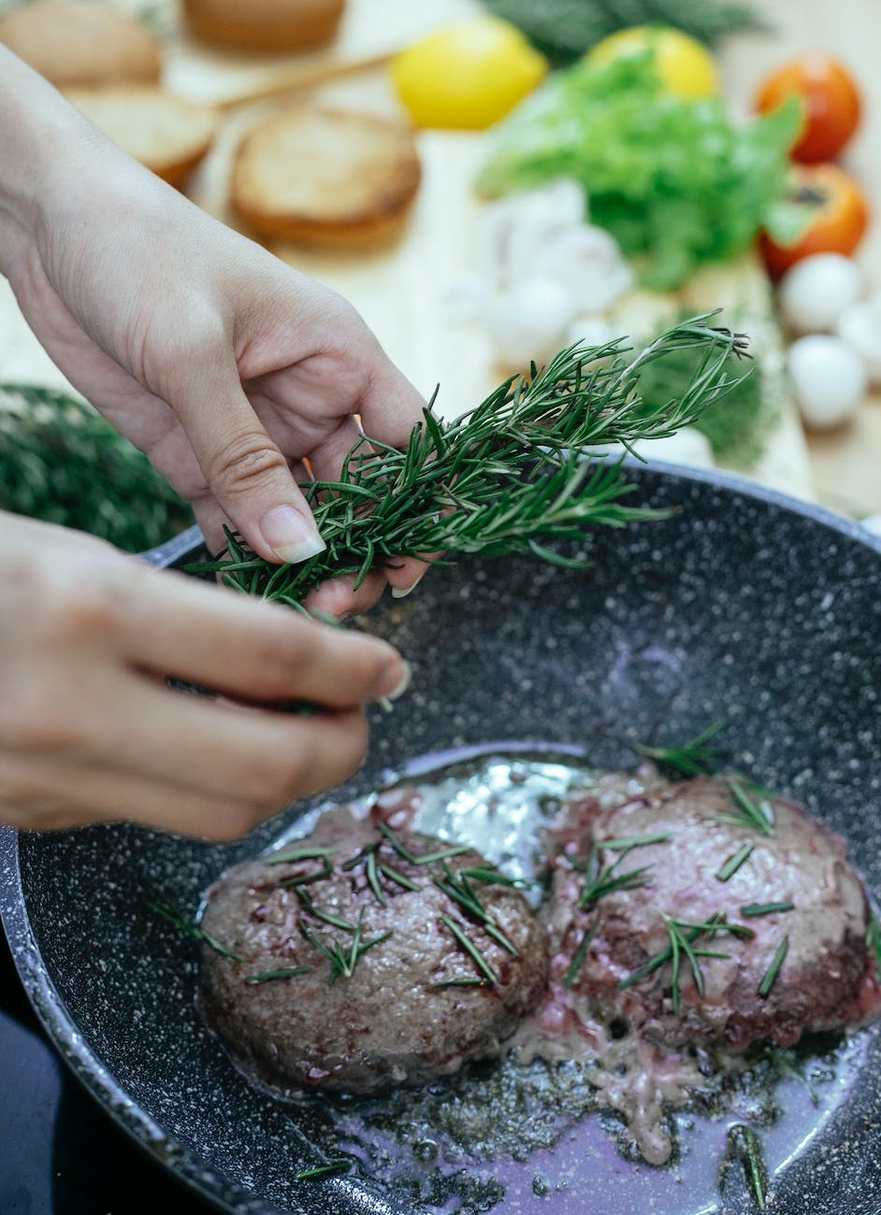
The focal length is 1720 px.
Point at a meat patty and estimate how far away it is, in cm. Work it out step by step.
Location: (368, 960)
Edges: (201, 970), (546, 950)
Apparent size = sqrt((546 - 201)**2 + (970 - 950)**2) = 346 px
True size ~ 11.2 cm
Distance from the camera = focal length * true size / apparent size = 1720 * 11.2 / 346 = 55.7 cm
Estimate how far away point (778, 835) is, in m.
0.588
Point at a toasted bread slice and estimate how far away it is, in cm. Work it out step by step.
Location: (325, 178)
Edges: (234, 177), (418, 178)
Apparent size = sqrt((418 - 234)**2 + (178 - 177)**2) = 184 px
True size ~ 8.7 cm
Distance from the camera = focal length * true size / apparent size = 1720 * 8.7 / 184 = 81.3 cm
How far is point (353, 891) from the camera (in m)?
0.568
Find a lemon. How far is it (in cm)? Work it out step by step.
Location: (467, 74)
Edges: (397, 92), (542, 55)
Apparent size = sqrt((542 - 397)**2 + (92 - 55)**2) = 150 px
True size ~ 7.6 cm
Distance from the camera = focal length * true size / apparent size = 1720 * 7.6 / 150 = 87.1 cm
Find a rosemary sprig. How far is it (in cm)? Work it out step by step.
Location: (498, 472)
Edges: (226, 583), (742, 350)
Apparent size = sqrt((742 - 226)**2 + (583 - 350)**2) = 566 px
True size ~ 17.5 cm
Distance from the camera = focal length * true size / apparent size = 1720 * 17.5 / 566 = 53.2 cm
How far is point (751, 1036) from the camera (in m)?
0.562
